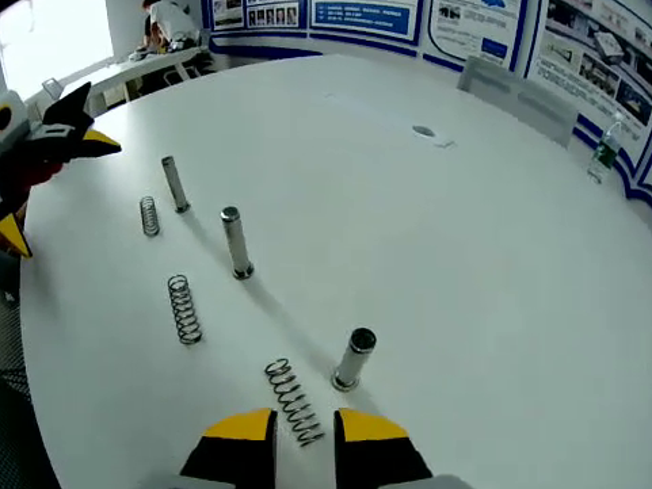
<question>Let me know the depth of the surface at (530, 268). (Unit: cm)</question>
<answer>The depth is 23.6 centimeters.</answer>
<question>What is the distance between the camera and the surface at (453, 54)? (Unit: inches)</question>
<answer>I'd estimate 62.4 inches.</answer>
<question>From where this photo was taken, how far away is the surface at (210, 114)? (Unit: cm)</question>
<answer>It's 44.3 centimeters away.</answer>
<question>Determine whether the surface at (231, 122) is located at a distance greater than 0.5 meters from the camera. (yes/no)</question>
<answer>no</answer>
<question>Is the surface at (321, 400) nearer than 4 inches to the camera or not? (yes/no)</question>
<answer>no</answer>
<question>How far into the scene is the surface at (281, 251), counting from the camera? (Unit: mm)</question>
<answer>Maybe 225 millimeters.</answer>
